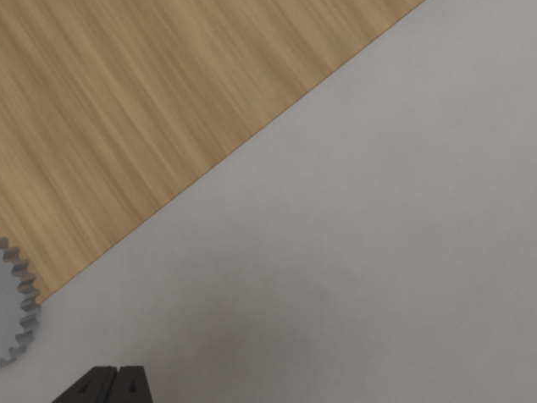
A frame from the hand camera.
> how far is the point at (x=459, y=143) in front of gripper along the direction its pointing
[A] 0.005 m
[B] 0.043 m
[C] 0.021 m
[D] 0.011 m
[B] 0.043 m
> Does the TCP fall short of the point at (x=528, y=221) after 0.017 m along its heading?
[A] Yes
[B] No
[A] Yes
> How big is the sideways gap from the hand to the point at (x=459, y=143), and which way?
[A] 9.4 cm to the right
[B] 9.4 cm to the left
[A] 9.4 cm to the right
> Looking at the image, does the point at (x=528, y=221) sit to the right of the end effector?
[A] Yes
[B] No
[A] Yes
